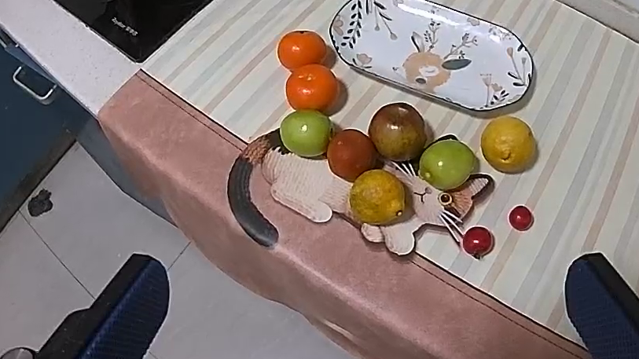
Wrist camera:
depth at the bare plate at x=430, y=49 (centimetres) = 65.3
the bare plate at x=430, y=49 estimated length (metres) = 0.284
